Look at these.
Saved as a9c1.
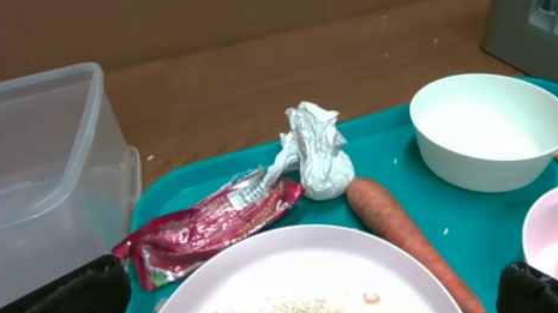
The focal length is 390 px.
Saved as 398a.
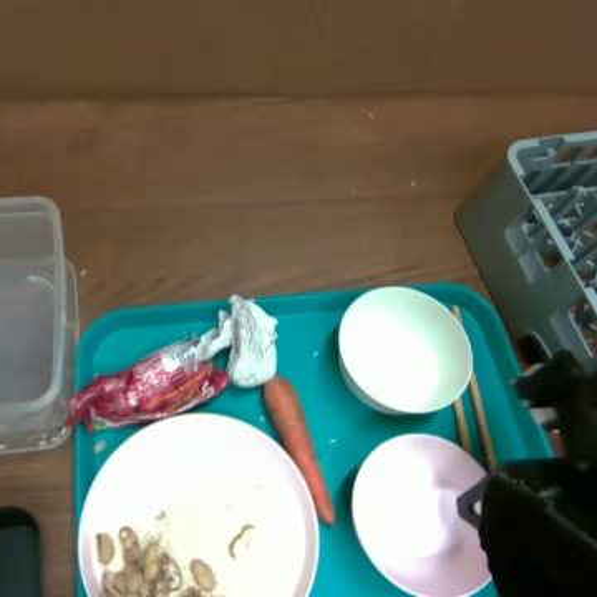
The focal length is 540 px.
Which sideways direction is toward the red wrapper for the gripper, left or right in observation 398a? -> left
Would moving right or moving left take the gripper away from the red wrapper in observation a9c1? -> right
